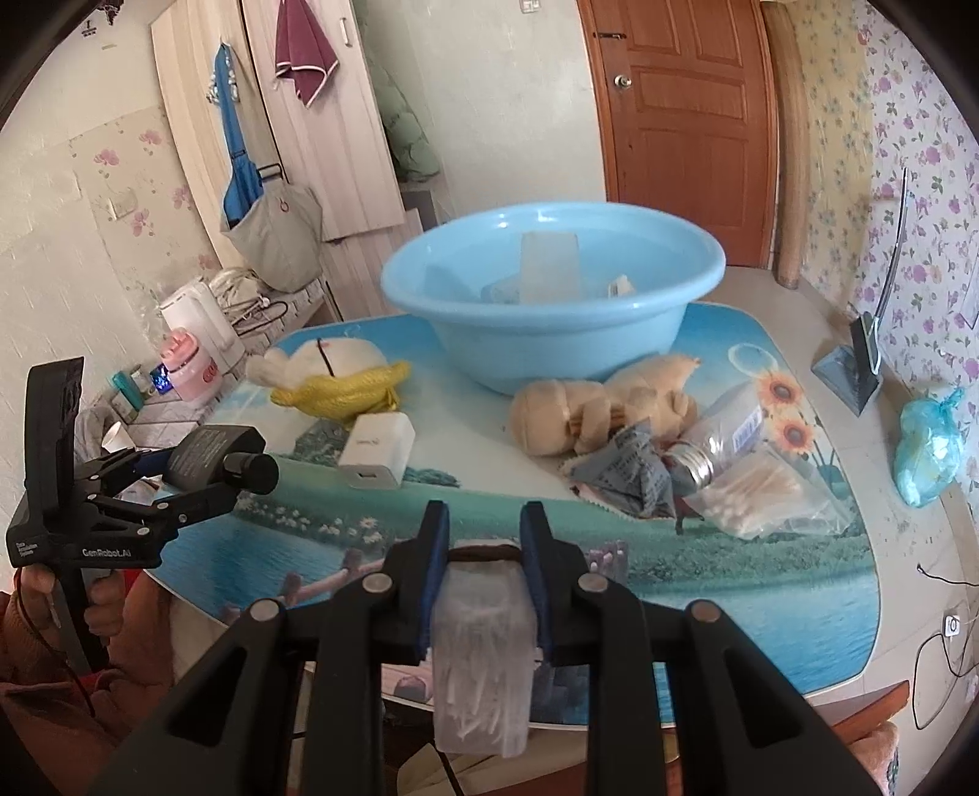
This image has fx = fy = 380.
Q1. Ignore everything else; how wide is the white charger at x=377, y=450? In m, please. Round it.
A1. about 0.04m

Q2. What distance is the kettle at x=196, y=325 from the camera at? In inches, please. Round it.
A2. about 23in

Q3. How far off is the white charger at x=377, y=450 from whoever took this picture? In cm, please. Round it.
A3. about 22cm

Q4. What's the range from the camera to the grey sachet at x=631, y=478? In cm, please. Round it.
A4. about 17cm

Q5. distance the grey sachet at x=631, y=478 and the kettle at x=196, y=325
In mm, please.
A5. about 804mm

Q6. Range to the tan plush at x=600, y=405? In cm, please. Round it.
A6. about 19cm

